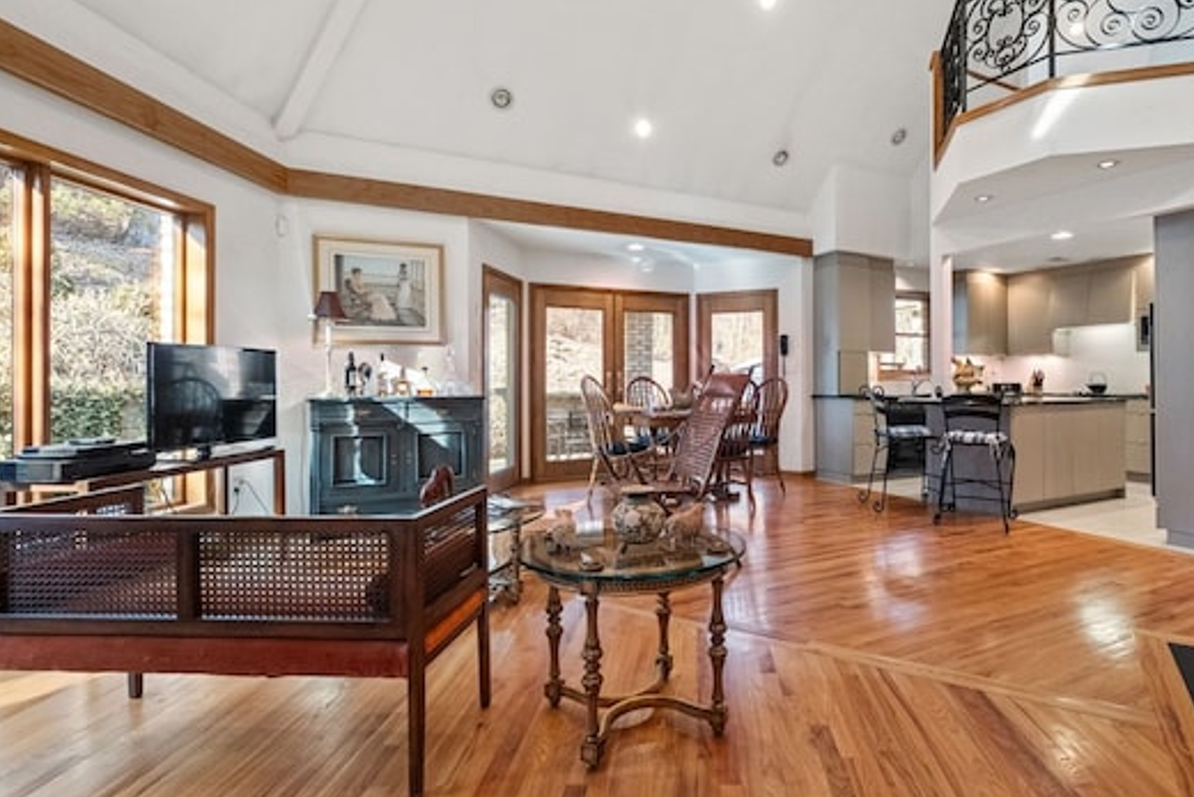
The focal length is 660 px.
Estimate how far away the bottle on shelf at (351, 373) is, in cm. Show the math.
Endpoints: (351, 350), (351, 396)
Physical span: about 32.9 cm
Span in the image = 396 - 350 = 46 px
Distance = focal length * physical span / span in the image = 660 * 32.9 / 46 = 472.0 cm
